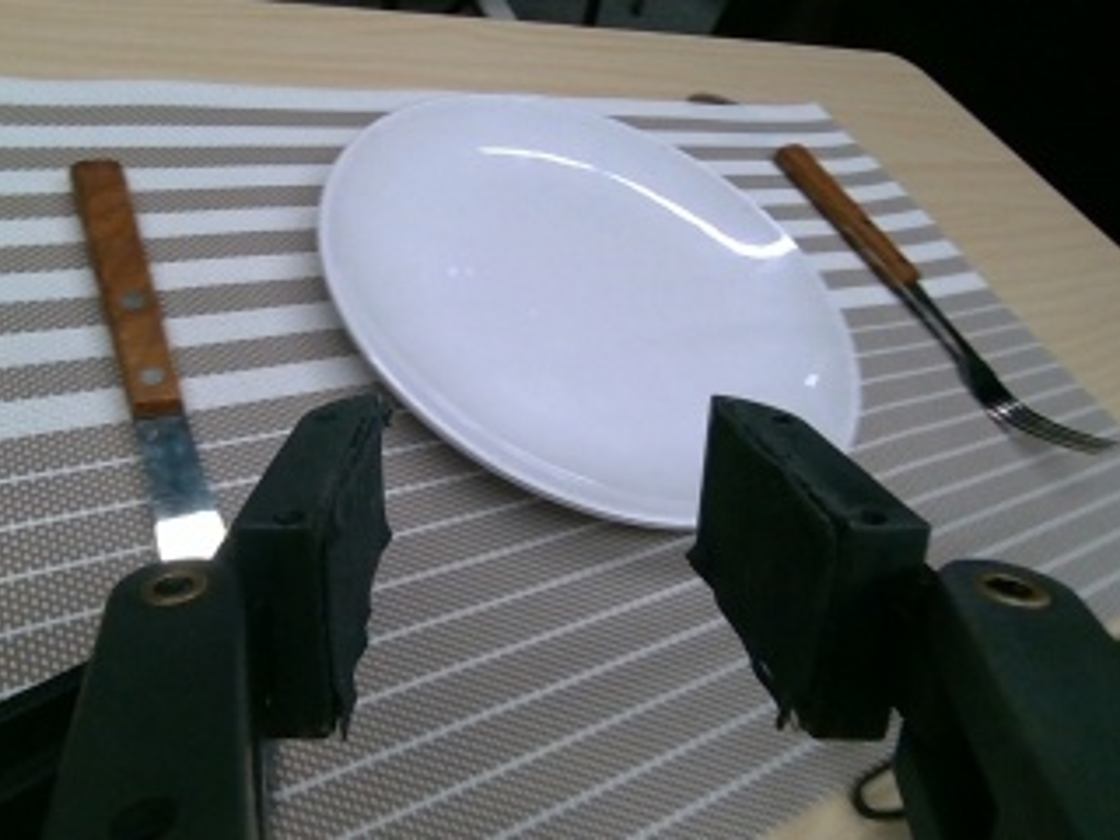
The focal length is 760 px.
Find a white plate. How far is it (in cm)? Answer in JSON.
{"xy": [572, 288], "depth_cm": 27.9}
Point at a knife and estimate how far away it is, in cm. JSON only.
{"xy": [187, 516], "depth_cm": 18.6}
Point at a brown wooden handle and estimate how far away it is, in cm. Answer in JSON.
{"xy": [103, 201], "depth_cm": 23.0}
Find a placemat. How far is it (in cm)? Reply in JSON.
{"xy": [561, 719], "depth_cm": 18.9}
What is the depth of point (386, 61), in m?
0.342
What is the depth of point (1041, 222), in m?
0.456
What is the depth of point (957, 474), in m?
0.291
